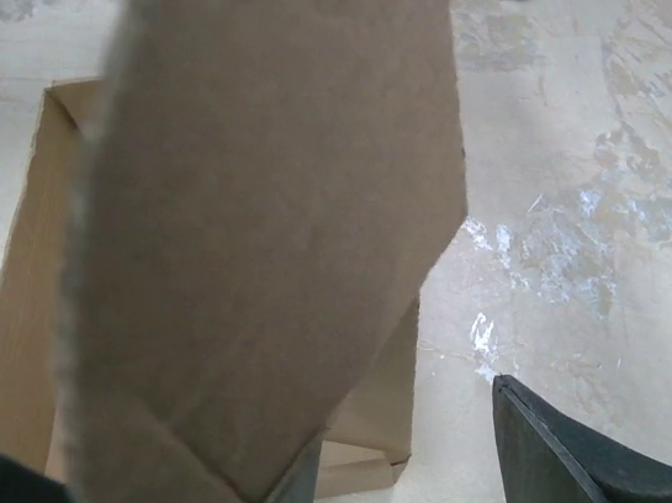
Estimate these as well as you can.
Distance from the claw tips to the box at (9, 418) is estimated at 22.6 cm.
